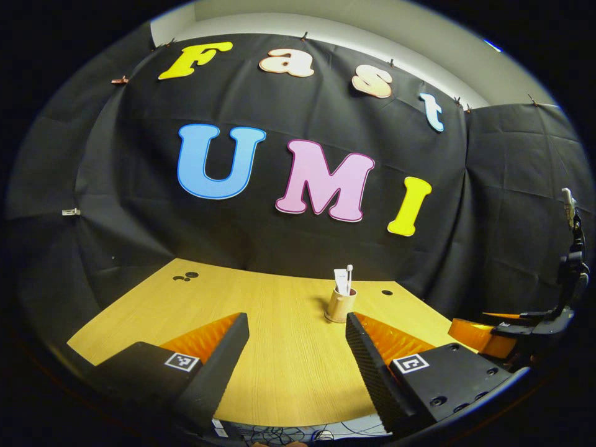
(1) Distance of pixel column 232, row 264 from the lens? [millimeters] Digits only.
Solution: 811
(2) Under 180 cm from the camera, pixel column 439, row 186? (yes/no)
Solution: Yes
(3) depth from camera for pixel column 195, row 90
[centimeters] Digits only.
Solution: 55.5
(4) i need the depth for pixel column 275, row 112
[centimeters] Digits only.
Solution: 64.5
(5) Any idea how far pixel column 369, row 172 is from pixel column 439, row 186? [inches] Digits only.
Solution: 16.5
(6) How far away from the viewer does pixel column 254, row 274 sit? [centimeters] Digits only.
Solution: 82.2
